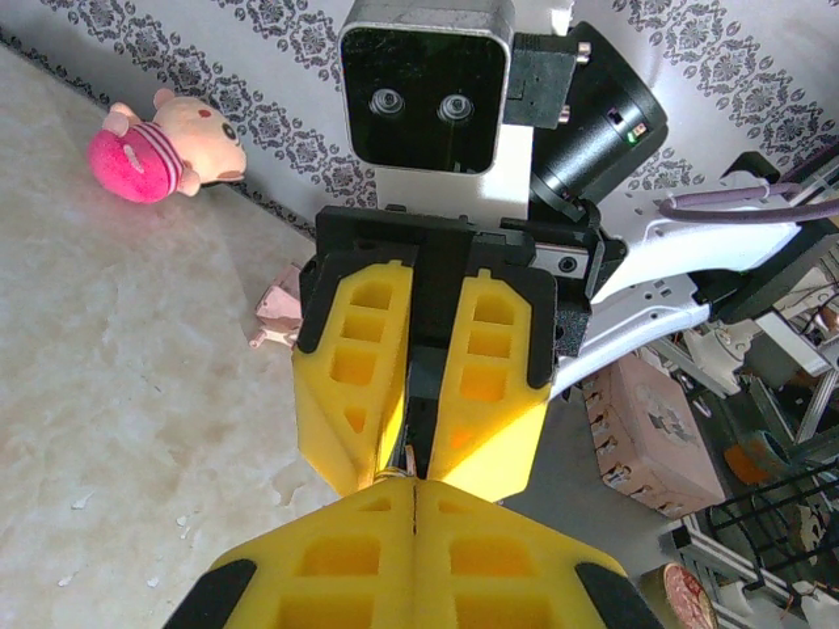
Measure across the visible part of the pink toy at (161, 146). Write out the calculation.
Physical size ~ 16.3 cm
Edge pixels: (92, 168), (231, 125)
Size in the image = sqrt((231 - 92)**2 + (168 - 125)**2) = 145 px
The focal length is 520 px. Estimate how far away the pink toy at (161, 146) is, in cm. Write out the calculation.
Depth = focal length * physical size / size in the image = 520 * 16.3 / 145 = 58.5 cm
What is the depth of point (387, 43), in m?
0.124
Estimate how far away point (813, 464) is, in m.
2.760
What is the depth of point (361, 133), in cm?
14.6
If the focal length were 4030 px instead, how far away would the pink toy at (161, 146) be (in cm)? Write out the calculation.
Depth = focal length * physical size / size in the image = 4030 * 16.3 / 145 = 453.0 cm
